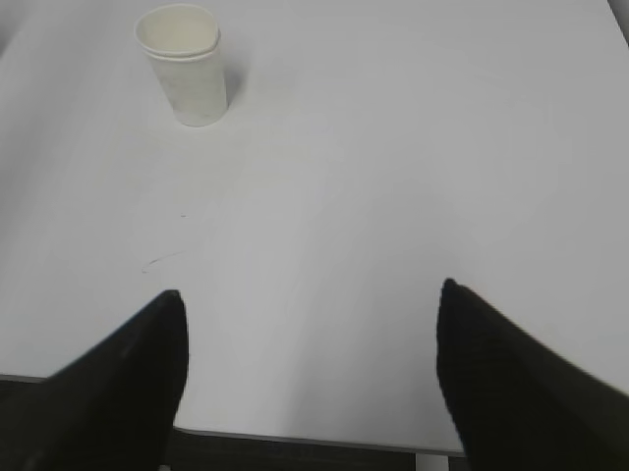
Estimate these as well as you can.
The paper cup is on the left or the right of the end effector? Left.
With 20 cm more along my pointing direction, would I still be short of the paper cup? Return a boolean. True
In image space from the wrist cam, does the gripper go up or down toward the paper cup? Up.
